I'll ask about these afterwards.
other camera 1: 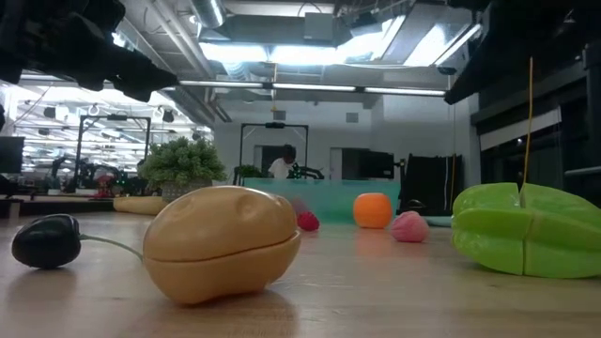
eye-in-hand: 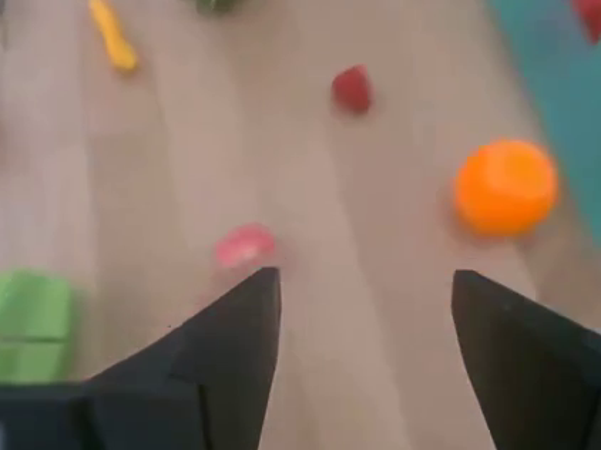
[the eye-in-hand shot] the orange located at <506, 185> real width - 54 mm
